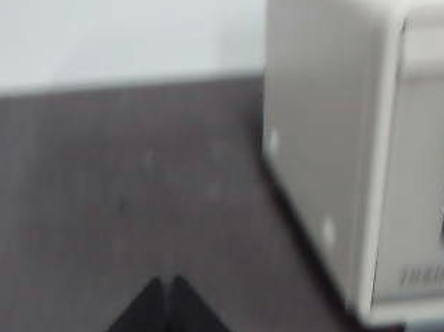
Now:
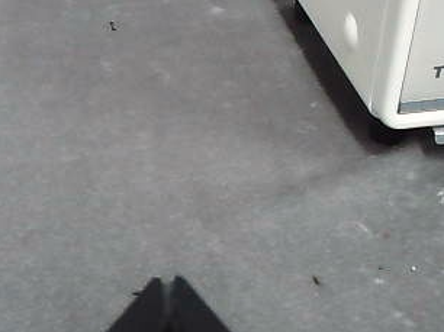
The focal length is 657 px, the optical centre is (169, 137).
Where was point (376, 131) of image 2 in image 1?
[356, 317]
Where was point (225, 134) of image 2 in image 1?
hidden
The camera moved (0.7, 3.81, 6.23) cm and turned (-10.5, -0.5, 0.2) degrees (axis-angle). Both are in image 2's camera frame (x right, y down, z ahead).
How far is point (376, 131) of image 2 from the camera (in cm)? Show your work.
In image 1: (356, 317)
Lens distortion: small
With the camera's turn undone = (356, 317) rotated by (10.5, 0.5, -0.2) degrees = (357, 192)
Parallax in y = 192 − 131 = 61 px
Pixels from centre = 192 − 137 = 55 px
Depth = (focal length × move down − pixels from centre × move ahead) / parallax = (657 × 3.81 − 55 × 6.23) / 61 = (2503.17 − 342.65) / 61 = 2160.52 / 61 = 35.4 cm
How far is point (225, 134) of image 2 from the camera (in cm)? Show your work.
In image 1: hidden, so can't triangulate
Depth by eye ≈ 36.0 cm
